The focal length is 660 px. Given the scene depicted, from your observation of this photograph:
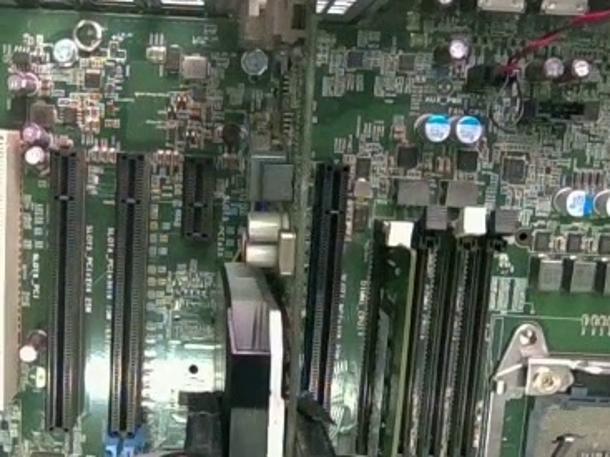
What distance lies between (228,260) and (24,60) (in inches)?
3.54

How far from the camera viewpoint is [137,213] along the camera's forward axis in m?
0.20

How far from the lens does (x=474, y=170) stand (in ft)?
0.70

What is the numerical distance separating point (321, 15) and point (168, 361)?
0.12m

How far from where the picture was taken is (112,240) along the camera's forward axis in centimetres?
20.4

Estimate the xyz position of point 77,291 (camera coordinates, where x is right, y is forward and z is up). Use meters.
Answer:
(-0.073, 0.204, -0.020)

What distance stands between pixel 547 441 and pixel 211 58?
6.54 inches

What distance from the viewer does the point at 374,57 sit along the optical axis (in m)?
0.21

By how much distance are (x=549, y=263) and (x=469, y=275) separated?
26mm

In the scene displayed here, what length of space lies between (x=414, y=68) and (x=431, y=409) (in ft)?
0.36

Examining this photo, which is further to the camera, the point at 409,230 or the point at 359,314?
the point at 359,314

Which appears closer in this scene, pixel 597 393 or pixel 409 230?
pixel 409 230

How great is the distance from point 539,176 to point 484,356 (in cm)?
6.0

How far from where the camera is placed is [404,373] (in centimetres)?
21.6

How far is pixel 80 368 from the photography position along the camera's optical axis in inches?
8.17

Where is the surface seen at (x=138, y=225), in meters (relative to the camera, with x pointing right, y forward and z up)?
(-0.053, 0.203, 0.001)

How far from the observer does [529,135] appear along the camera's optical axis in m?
0.21

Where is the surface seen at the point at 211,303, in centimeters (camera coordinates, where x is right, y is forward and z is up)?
(-3.0, 21.1, -2.4)

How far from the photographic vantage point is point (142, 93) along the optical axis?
0.20 m

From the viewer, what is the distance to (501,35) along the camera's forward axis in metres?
0.20

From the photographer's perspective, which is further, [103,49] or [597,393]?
[597,393]
